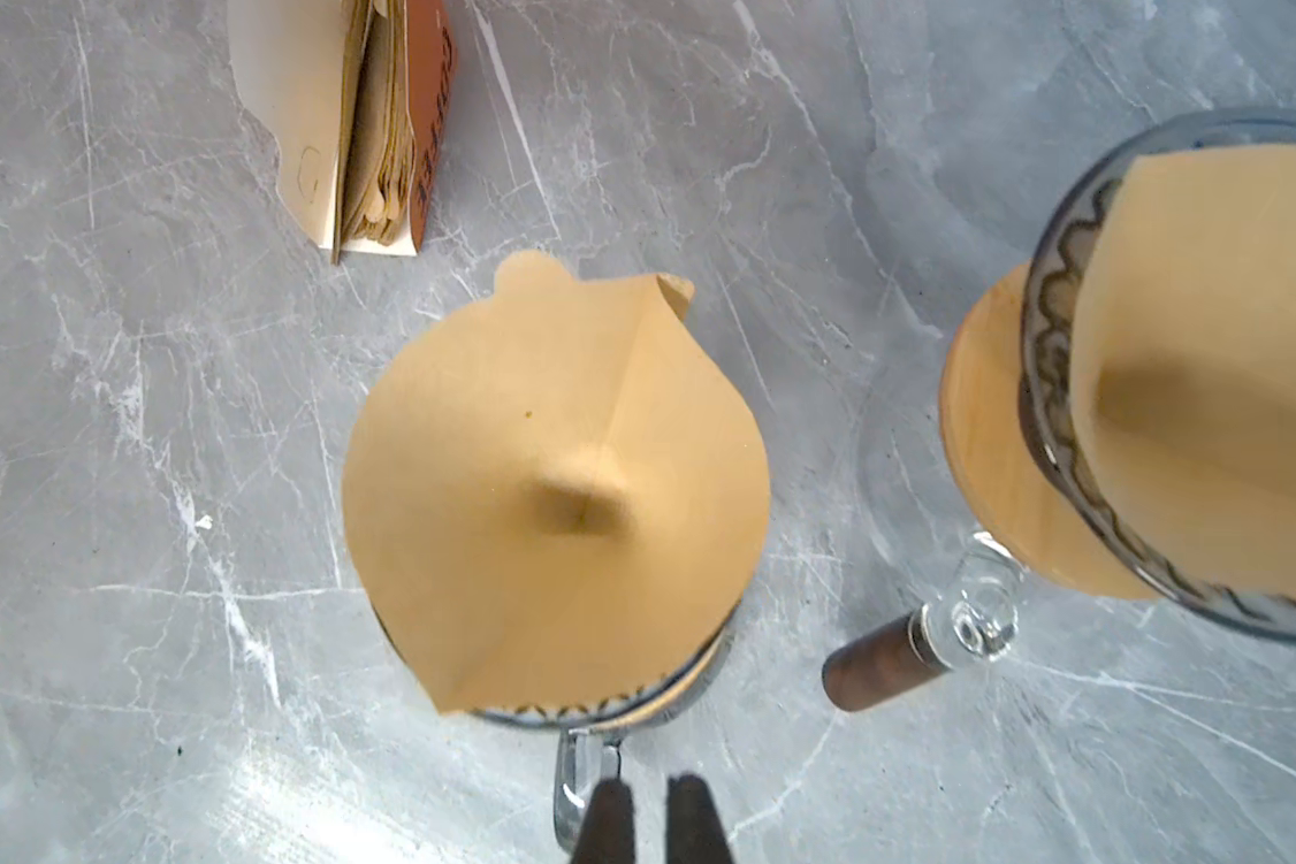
Suppose the image is rotated so its right edge becomes the top edge. Would the brown paper coffee filter located at (554, 465) be below or above the brown handle located at (884, 662)?
Answer: below
Where should a robot be, right or left of the brown handle located at (884, 662), to push it away from the side edge of the picture it's nearest?
Answer: right
If a level laser beam moves upward across the image from its bottom, which of the brown handle located at (884, 662) or the brown paper coffee filter located at (554, 465) does it cross first?
Answer: the brown handle
